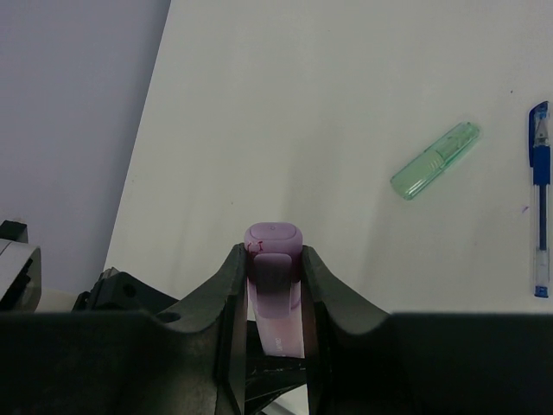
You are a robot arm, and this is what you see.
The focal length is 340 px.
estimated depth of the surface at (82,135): 61 cm
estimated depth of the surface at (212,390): 6 cm
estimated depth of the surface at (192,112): 55 cm
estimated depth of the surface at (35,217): 57 cm
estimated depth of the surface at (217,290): 9 cm
